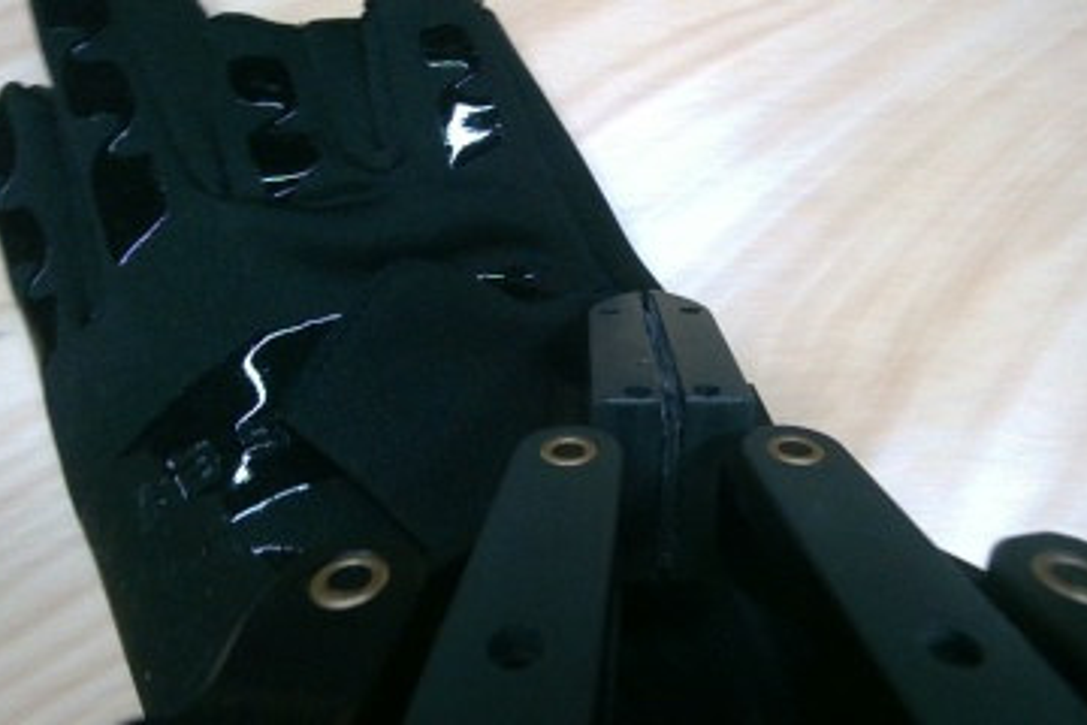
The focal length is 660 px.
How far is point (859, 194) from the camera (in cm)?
13.3
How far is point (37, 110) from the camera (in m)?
0.11
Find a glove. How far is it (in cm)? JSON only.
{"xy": [315, 246], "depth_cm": 10.5}
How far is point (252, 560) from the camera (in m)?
0.09
